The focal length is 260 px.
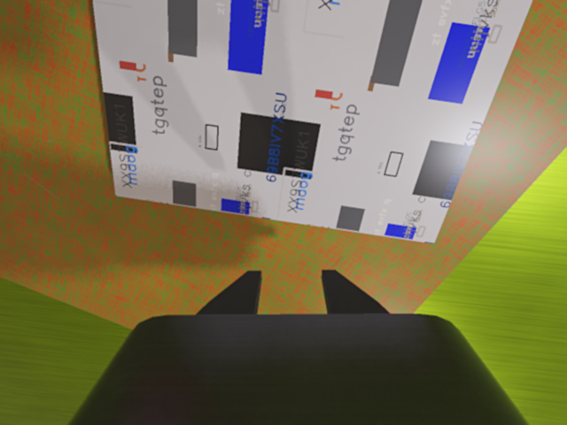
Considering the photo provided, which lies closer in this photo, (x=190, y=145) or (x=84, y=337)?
(x=190, y=145)

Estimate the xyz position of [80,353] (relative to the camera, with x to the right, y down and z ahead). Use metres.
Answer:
(-0.175, 0.121, 0.225)

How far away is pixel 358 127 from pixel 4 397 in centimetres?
40.2

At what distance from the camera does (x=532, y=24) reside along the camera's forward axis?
0.389 feet

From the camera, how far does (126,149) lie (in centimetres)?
14.2

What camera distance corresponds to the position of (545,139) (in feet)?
0.45

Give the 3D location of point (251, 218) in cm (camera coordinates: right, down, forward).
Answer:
(-2.0, 0.4, 16.4)

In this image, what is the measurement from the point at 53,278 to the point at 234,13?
0.705 ft

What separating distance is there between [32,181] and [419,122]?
0.23 m

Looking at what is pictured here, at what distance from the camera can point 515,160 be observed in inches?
5.55

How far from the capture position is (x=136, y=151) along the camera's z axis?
0.14 meters

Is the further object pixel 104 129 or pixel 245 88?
pixel 104 129

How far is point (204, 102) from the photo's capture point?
13.1cm

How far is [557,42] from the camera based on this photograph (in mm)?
120

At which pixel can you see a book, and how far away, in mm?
(302, 104), 128 mm

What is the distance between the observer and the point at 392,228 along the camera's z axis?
150 millimetres

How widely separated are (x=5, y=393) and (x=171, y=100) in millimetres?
337
